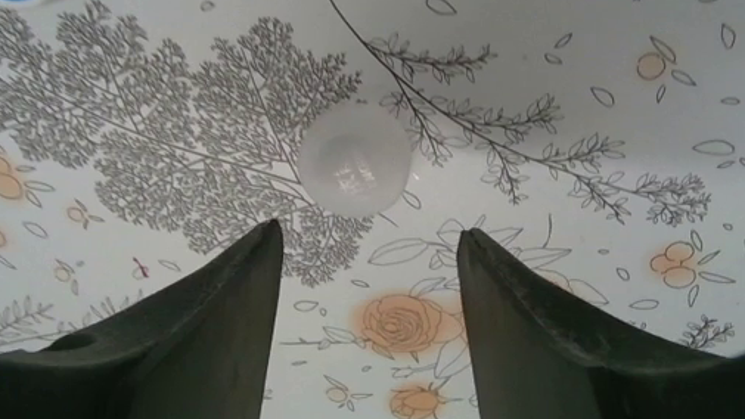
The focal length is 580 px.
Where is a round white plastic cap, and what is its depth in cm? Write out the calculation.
Location: (353, 163)
Opposite edges: (301, 146), (408, 173)
Apparent size = √((408 − 301)² + (173 − 146)²) = 110 px
True size ≈ 3.3 cm
Depth = focal length × true size ÷ apparent size = 580 × 3.3 ÷ 110 = 17.4 cm
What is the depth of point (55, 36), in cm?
16.7
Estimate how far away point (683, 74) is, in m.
0.15
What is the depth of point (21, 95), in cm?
17.7
